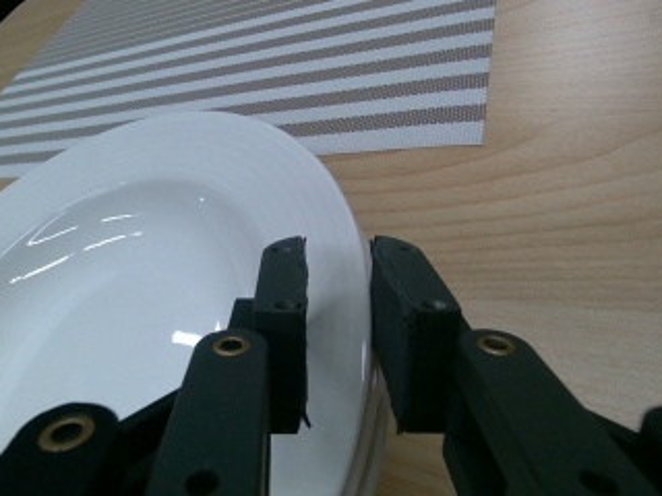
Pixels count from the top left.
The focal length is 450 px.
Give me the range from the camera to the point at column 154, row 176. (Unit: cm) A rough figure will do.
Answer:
Maybe 17cm.
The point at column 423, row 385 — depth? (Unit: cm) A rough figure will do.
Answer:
Estimated at 8cm.
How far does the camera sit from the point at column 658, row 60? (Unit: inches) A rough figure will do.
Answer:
Depth: 8in.
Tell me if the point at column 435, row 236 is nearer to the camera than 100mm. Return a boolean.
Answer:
False
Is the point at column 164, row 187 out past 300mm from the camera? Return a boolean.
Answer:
False
